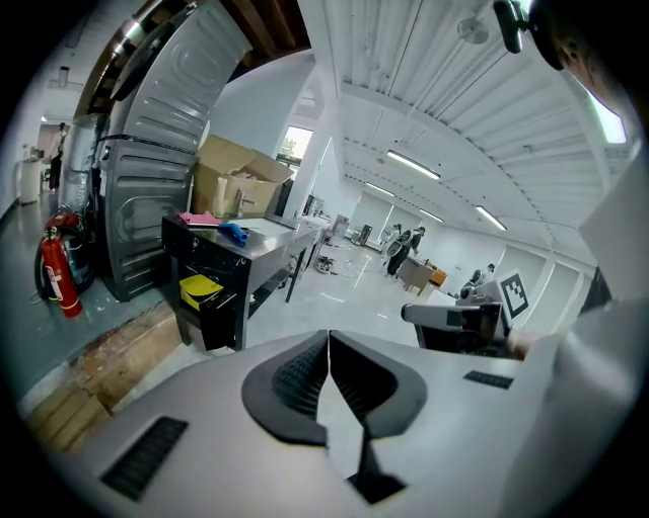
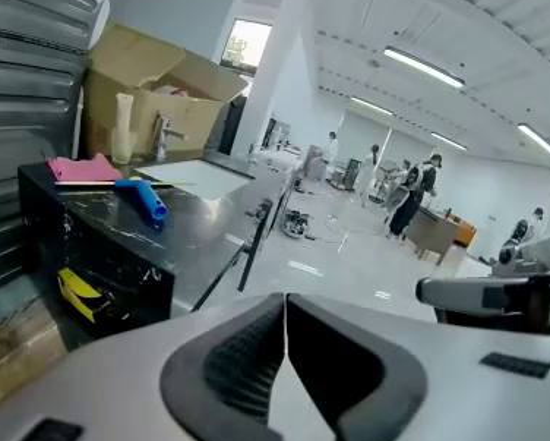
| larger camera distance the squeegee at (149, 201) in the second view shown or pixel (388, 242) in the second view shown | pixel (388, 242) in the second view shown |
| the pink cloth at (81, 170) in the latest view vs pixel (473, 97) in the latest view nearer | pink cloth at (81, 170) in the latest view |
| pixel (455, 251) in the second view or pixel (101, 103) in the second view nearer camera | pixel (101, 103) in the second view |
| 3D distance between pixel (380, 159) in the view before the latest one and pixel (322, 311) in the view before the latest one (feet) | 11.0 |
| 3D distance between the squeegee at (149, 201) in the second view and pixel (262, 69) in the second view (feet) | 6.6 |
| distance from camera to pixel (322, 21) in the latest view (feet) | 7.9 |
